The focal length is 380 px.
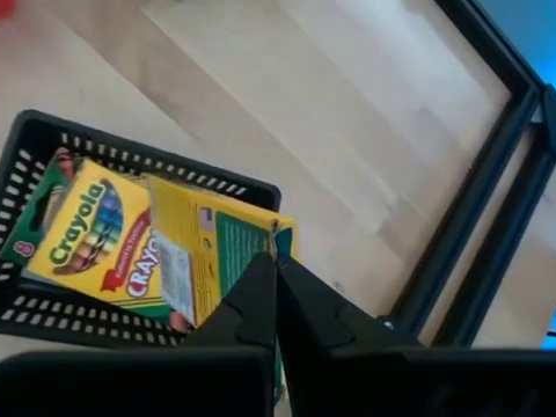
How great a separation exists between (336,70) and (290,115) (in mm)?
67

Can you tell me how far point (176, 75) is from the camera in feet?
0.901

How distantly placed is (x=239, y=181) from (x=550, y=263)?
37.7 centimetres

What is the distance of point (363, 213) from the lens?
0.336 meters

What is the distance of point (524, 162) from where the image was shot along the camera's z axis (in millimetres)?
418

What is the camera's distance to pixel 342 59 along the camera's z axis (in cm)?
34.2

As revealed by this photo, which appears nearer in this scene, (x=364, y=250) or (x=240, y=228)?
(x=240, y=228)

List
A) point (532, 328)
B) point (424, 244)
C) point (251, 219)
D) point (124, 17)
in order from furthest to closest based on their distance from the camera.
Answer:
point (532, 328) > point (424, 244) > point (124, 17) > point (251, 219)

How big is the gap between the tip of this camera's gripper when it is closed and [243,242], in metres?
0.022

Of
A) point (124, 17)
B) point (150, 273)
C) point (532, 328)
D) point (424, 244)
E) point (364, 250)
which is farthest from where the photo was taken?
point (532, 328)

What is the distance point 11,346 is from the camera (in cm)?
21.3

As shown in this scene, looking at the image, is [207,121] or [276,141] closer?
[207,121]

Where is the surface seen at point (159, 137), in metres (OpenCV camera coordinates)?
(-0.086, -0.052, 0.265)

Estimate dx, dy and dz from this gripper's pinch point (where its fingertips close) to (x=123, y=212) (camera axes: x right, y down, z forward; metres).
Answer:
(-0.089, -0.016, 0.099)

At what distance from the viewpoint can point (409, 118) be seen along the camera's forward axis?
1.211 ft

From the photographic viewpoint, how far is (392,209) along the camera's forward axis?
0.350 m

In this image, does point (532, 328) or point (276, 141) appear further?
point (532, 328)

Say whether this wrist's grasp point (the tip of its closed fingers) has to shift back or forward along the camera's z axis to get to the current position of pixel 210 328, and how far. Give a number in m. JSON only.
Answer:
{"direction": "back", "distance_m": 0.047}

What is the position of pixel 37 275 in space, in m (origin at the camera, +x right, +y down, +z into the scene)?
(-0.137, 0.038, 0.201)

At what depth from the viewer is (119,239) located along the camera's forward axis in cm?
20.7

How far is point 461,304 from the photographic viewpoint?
35.7cm

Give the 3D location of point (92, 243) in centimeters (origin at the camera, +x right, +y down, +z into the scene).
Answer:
(-10.4, 2.0, 20.1)

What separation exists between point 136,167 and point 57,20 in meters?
0.125

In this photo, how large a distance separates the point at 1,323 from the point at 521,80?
50.5 centimetres

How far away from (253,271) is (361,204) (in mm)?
258

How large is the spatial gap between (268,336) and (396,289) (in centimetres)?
30.4

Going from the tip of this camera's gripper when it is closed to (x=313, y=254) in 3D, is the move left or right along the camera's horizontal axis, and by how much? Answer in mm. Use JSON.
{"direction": "right", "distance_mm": 28}
